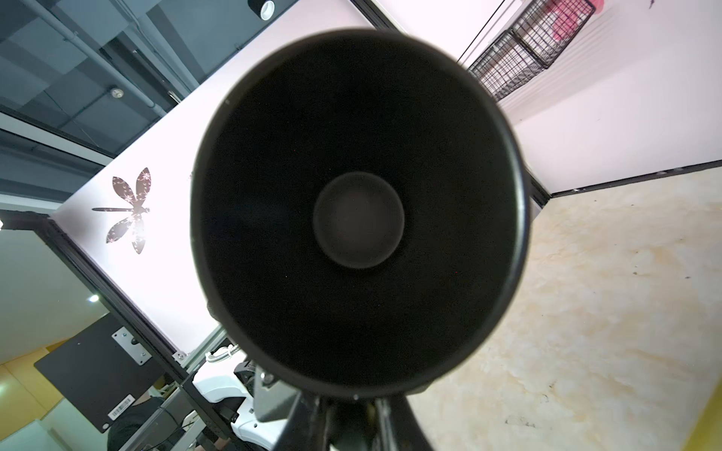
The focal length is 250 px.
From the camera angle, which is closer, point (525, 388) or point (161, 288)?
point (525, 388)

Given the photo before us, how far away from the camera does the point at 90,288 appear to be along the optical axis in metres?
0.605

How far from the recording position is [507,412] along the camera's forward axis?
0.409m

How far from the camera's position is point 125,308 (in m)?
0.617

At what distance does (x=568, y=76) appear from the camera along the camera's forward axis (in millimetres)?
550

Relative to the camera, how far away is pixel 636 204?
50.2 cm

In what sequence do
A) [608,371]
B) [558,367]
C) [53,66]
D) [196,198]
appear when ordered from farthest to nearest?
1. [53,66]
2. [558,367]
3. [608,371]
4. [196,198]

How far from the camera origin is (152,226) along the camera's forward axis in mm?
669

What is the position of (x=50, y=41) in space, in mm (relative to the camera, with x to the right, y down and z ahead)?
(-1782, -962, 1497)

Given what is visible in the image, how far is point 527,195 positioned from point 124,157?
904mm

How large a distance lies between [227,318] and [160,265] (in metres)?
0.760

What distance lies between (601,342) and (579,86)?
0.487 meters

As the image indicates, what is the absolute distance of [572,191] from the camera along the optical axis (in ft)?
2.345

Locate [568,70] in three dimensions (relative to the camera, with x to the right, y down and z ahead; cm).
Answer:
(47.1, -29.0, 54.5)

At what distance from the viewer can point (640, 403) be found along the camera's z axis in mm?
301

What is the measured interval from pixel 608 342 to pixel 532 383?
12.3 cm

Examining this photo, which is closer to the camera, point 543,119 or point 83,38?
point 543,119
